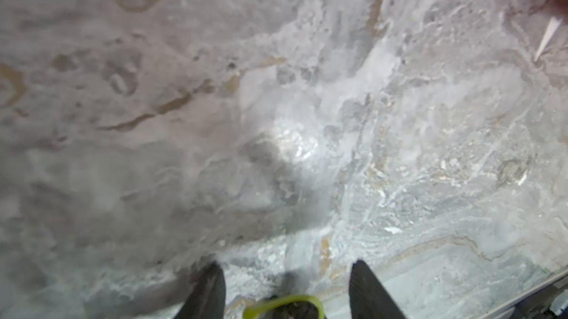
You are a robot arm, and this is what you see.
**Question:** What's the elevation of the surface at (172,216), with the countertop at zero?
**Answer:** ~0.0cm.

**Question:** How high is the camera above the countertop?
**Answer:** ~6.9cm.

